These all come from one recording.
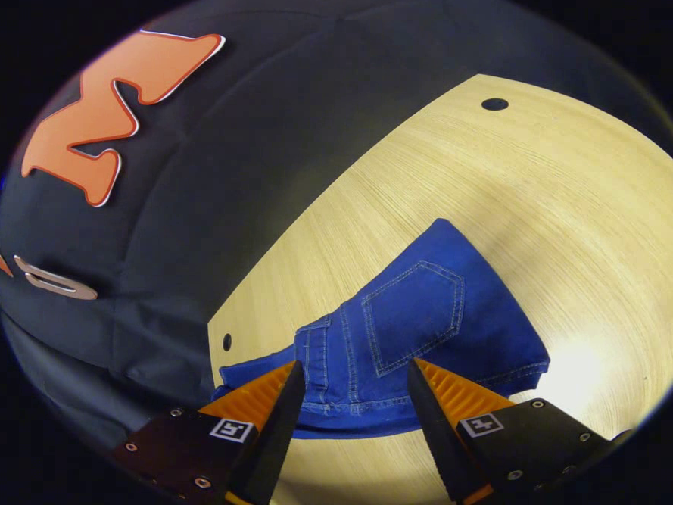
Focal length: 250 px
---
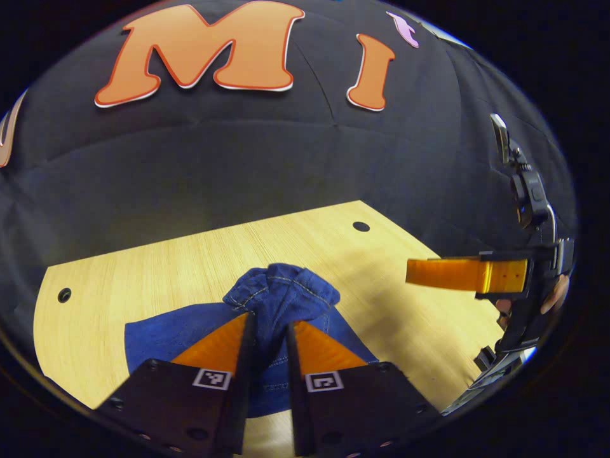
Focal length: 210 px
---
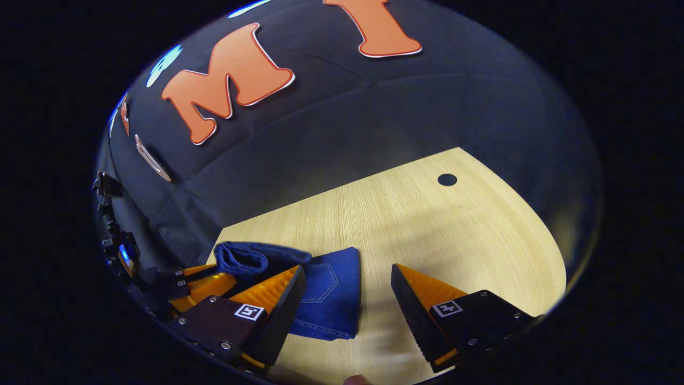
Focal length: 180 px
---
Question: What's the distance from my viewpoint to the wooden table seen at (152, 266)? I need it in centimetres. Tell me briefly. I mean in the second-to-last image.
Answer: Its depth is about 39.0 cm.

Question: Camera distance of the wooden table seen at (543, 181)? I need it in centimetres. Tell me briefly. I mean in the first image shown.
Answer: Roughly 20.8 cm.

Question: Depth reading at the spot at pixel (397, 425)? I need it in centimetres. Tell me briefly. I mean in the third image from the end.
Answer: Roughly 18.5 cm from the viewpoint.

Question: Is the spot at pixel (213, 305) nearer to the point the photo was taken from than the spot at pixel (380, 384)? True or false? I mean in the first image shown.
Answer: False

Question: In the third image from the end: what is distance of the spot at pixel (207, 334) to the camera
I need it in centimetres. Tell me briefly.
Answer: Approximately 75.6 cm.

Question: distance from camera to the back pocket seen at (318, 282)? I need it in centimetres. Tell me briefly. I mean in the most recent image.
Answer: I'd estimate 27.7 cm.

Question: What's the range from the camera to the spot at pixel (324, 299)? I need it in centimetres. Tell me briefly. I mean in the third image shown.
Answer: The depth is 24.4 cm.

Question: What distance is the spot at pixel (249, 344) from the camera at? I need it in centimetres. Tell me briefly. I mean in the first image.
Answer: Close to 50.3 cm.

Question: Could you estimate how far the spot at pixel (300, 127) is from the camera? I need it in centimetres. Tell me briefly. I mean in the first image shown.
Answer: Approximately 36.6 cm.

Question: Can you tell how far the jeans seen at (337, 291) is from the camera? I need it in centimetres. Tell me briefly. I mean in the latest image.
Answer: I'd estimate 25.2 cm.

